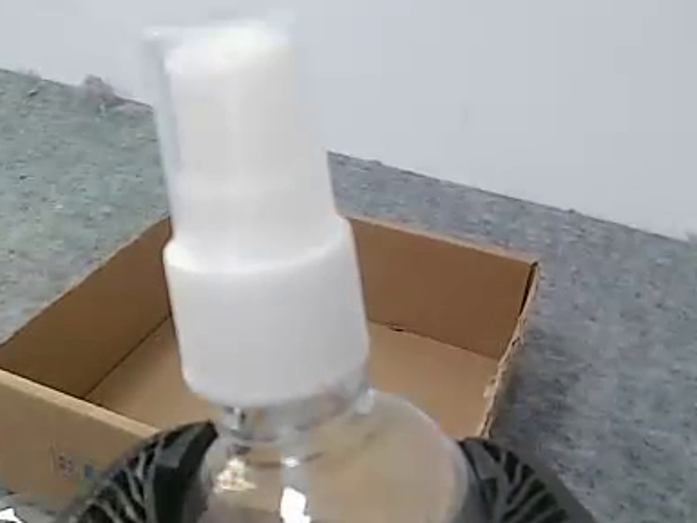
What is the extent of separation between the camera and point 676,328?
35.8 centimetres

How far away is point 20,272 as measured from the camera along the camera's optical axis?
413 millimetres

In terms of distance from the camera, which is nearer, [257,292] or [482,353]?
[257,292]

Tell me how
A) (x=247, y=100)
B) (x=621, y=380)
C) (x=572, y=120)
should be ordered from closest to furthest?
(x=247, y=100), (x=621, y=380), (x=572, y=120)

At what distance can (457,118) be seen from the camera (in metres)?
0.539

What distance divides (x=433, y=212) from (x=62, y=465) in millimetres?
274

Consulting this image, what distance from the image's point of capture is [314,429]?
10.7 centimetres

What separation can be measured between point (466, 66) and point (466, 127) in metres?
0.041

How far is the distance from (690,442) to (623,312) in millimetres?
80

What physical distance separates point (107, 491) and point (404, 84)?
1.524 ft

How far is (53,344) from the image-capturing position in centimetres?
30.4

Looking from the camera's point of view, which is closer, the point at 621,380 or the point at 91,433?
the point at 91,433

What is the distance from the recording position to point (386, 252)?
0.366 m

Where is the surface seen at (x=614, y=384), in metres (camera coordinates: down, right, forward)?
(0.050, 0.109, 0.331)

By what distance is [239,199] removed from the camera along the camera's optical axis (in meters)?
0.096

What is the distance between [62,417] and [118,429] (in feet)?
0.075

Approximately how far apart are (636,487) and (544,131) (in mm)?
282

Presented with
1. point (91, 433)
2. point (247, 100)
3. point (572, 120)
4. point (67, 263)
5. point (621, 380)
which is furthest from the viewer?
point (572, 120)

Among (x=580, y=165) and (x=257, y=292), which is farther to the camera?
(x=580, y=165)

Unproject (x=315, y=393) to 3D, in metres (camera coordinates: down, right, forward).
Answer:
(0.017, -0.004, 0.105)

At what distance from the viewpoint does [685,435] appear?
30.7 centimetres

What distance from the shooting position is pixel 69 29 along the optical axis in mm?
637

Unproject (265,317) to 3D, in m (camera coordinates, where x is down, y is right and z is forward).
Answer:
(0.007, -0.010, 0.098)
